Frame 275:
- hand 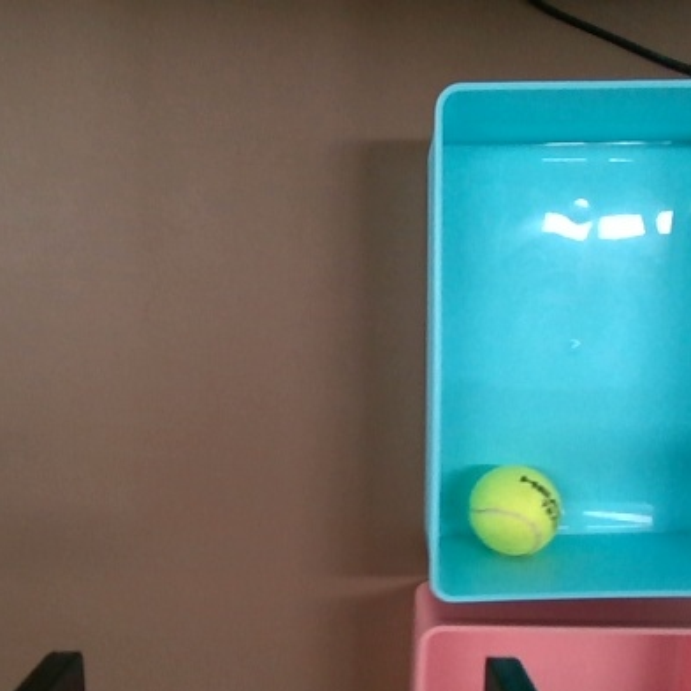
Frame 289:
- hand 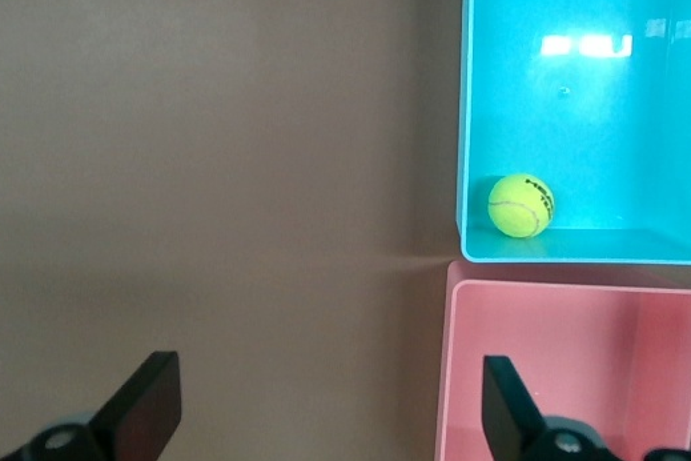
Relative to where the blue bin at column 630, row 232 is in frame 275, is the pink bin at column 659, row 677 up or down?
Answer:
down
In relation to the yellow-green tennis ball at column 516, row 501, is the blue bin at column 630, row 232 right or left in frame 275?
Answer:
right
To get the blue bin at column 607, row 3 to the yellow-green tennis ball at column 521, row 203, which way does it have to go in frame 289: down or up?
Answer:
down
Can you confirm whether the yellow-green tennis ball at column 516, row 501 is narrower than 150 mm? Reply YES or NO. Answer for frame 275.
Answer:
YES
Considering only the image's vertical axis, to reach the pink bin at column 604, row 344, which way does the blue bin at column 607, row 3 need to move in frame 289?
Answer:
down
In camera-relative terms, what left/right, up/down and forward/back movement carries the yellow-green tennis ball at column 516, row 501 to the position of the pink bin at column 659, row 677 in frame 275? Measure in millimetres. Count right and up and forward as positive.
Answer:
[139, -153, 74]
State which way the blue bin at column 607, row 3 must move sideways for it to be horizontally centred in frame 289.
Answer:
left
